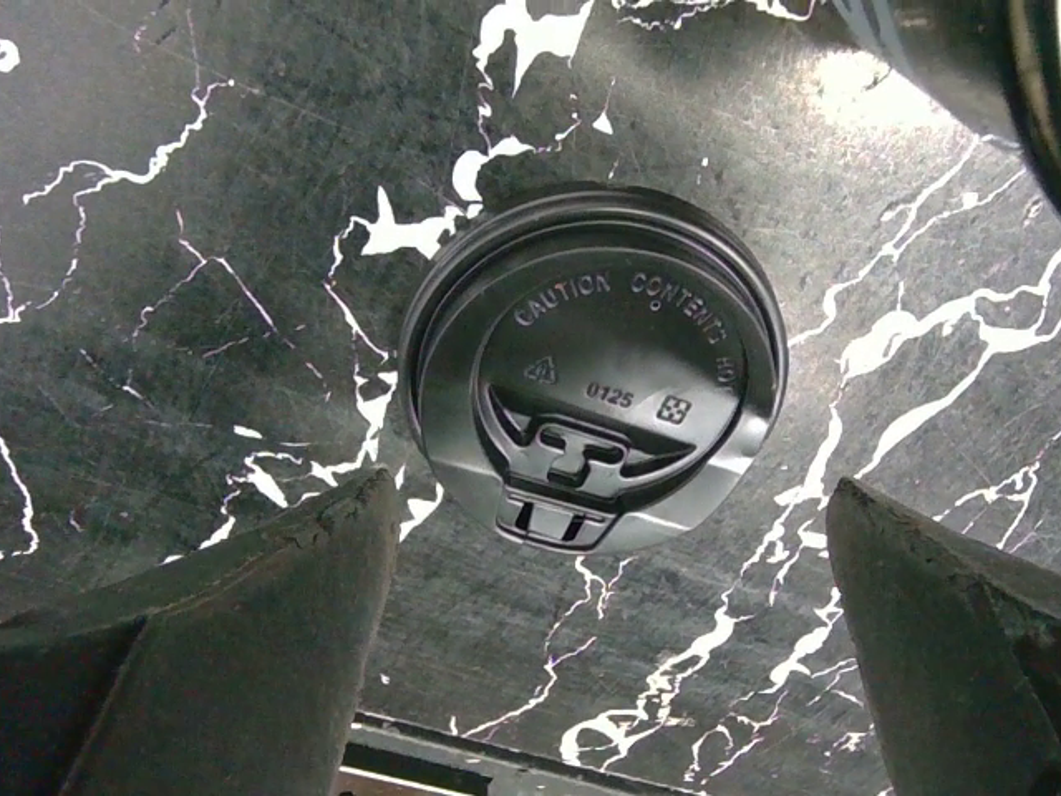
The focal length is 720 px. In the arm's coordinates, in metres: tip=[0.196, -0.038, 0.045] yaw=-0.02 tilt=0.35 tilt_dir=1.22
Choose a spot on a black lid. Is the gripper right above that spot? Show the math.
Black lid: pixel (592, 347)
Spot straight below the gripper: (602, 444)
Offset right in the image ~ -0.002 m
Offset up in the image ~ 0.025 m
Image right, in the arm's axes = (cos(yaw), sin(yaw)) = (cos(-0.02), sin(-0.02)) = (1.000, -0.020)
Image up, in the arm's axes = (-sin(yaw), cos(yaw)) = (0.020, 1.000)
Move = offset right * image right + offset up * image up = -0.002 * (1.000, -0.020) + 0.025 * (0.020, 1.000) = (-0.002, 0.025) m
New position = tip + move = (0.196, -0.038) + (-0.002, 0.025) = (0.194, -0.013) m
Distance to move = sqrt((-0.002)**2 + 0.025**2) = 0.025 m
Lined up (within 0.02 m)? 0.025 >= 0.02, so no
